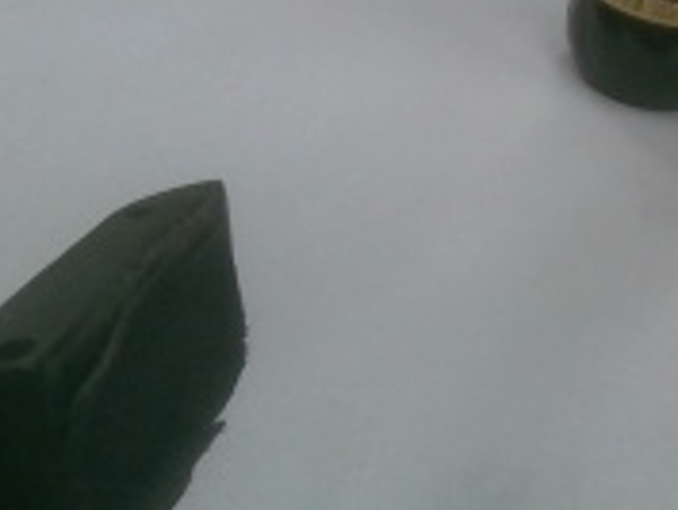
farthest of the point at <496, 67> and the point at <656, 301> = The point at <496, 67>
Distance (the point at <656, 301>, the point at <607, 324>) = 1.7 centimetres
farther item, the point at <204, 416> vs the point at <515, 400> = The point at <515, 400>
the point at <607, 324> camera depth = 20.6 centimetres
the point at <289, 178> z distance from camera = 24.9 centimetres
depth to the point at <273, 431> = 18.7 centimetres
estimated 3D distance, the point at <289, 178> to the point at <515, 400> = 9.7 centimetres
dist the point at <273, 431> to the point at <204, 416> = 9.7 centimetres
